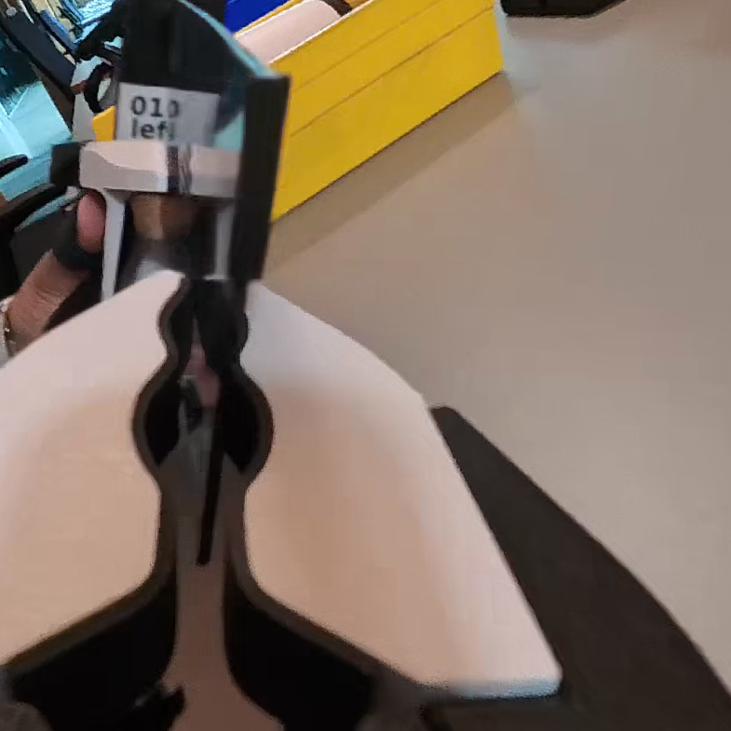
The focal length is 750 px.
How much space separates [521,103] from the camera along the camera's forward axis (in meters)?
0.547

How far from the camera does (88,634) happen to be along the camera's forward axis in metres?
0.065

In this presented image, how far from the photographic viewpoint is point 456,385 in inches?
12.60

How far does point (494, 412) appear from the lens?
300 mm

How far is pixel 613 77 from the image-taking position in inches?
20.55

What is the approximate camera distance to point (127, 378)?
0.314 feet

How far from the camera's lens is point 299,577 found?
0.247ft

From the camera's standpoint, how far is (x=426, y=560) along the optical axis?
8.0 centimetres
